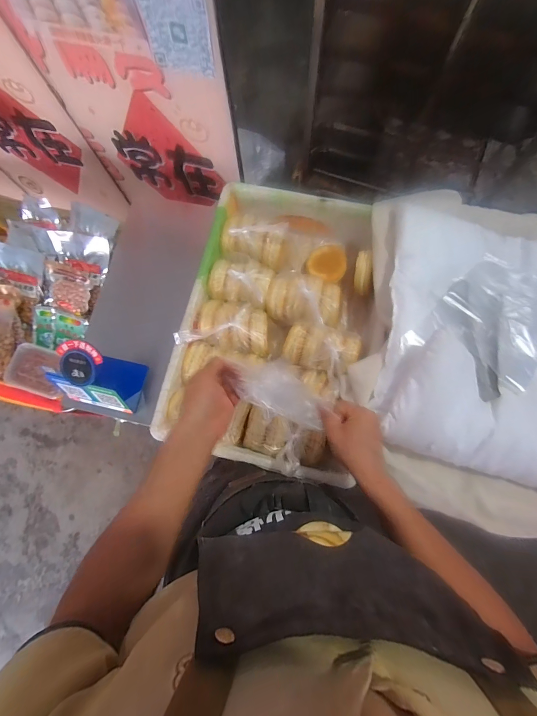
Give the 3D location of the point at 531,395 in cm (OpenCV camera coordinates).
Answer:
(43.9, 6.3, 53.3)

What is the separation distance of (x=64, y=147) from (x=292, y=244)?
0.868 meters

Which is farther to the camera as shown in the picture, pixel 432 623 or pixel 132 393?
pixel 132 393

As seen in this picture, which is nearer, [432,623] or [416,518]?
[432,623]

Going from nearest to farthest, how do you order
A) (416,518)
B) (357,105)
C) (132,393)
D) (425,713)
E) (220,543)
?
(425,713) → (220,543) → (416,518) → (132,393) → (357,105)

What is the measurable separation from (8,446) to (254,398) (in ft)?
5.806

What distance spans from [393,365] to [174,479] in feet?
1.296

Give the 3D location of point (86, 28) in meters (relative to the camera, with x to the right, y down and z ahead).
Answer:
(-0.364, -0.662, 0.641)

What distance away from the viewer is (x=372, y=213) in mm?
690

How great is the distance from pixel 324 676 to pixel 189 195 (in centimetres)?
118.2

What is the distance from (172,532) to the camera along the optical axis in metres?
0.403

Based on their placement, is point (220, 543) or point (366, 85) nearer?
point (220, 543)

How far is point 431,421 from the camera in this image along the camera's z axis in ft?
1.663

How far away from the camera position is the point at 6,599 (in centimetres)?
147.4

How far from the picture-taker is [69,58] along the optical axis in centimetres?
72.6

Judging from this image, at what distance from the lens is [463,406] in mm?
522

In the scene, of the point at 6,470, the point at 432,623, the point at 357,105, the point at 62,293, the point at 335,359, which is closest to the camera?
the point at 432,623

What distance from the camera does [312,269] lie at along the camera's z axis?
0.784 meters

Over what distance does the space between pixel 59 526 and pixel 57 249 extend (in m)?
1.341

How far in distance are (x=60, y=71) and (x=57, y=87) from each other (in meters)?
0.066

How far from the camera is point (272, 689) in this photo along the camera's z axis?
19.2 cm

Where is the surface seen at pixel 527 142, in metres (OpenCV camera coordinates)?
(0.657, -0.548, 0.811)

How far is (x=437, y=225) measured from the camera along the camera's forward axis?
62.8 cm
